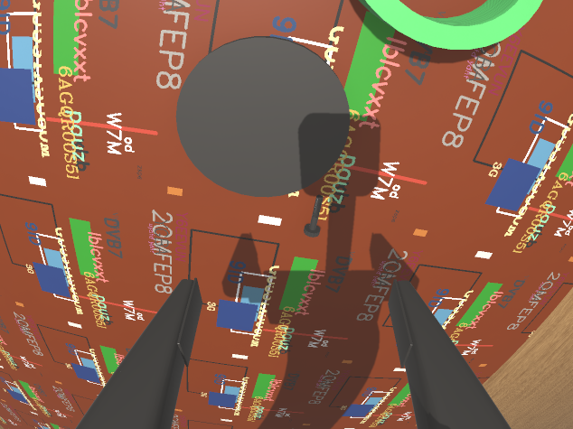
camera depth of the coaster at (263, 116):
18.3 centimetres
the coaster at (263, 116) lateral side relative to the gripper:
left
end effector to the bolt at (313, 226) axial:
8.1 centimetres
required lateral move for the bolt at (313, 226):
right
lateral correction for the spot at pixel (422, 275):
right by 9.0 centimetres
